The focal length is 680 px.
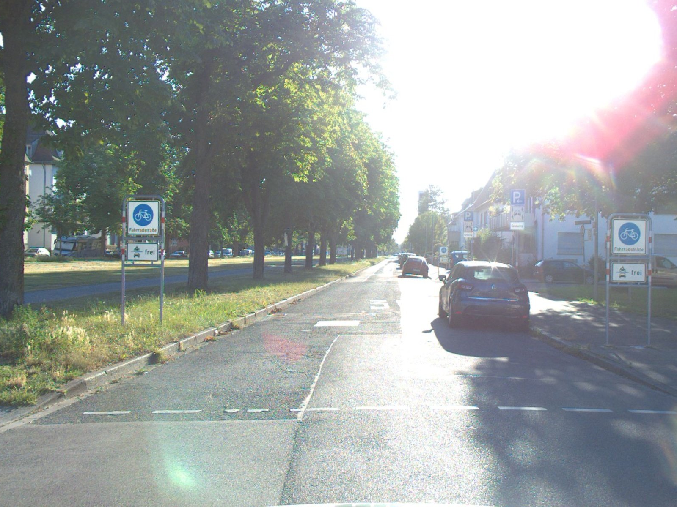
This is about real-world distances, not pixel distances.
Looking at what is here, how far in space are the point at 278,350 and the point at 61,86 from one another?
672 centimetres

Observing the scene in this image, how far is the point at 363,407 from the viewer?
23.8 ft

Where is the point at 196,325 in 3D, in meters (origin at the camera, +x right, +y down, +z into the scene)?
(-2.77, 1.35, 13.43)

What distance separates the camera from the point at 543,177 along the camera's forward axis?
29.7 meters

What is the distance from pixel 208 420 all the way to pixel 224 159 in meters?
15.9

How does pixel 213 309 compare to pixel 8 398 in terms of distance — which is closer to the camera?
pixel 8 398

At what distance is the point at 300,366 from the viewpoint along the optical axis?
33.8 ft

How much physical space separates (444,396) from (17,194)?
8.49 metres

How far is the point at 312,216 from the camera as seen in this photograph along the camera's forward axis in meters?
41.4

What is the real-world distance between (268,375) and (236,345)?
3.73 m

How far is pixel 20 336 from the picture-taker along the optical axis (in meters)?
11.0

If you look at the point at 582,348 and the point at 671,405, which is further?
the point at 582,348

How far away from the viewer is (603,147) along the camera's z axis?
19.1 metres

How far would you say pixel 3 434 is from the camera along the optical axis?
6.46m

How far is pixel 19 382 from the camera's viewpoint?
26.3 ft

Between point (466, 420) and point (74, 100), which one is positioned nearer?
point (466, 420)

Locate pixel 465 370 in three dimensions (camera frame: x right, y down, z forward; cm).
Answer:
(183, 162, 986)

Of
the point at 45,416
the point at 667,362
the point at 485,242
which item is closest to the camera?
the point at 45,416

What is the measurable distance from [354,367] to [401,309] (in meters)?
11.5

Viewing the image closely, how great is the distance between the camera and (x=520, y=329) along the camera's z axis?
14887mm

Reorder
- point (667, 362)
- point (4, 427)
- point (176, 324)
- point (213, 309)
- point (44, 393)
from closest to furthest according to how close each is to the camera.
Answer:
point (4, 427)
point (44, 393)
point (667, 362)
point (176, 324)
point (213, 309)

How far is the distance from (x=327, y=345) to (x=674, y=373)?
589 cm

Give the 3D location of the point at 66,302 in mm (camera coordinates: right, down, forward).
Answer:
(-7597, 1317, 19276)
